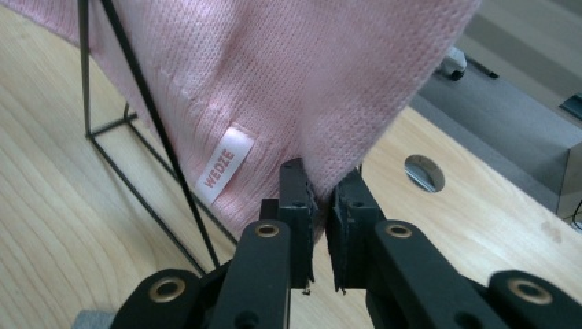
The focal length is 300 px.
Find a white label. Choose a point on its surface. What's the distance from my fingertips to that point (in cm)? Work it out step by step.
Where the fingertips would meet: pixel (314, 181), depth ≈ 11.2 cm
White label: pixel (224, 166), depth ≈ 12.7 cm
Forward = object depth − fingertip depth = 12.7 − 11.2 = 1.5 cm
Right of the fingertips ≈ -3.7 cm
Down from the fingertips ≈ -0.6 cm
Total distance = √(forward² + right² + down²) = √(1.5² + (-3.7)² + (-0.6)²) = 4.0 cm
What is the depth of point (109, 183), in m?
0.233
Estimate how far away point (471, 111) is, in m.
1.471
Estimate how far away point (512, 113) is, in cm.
156.2
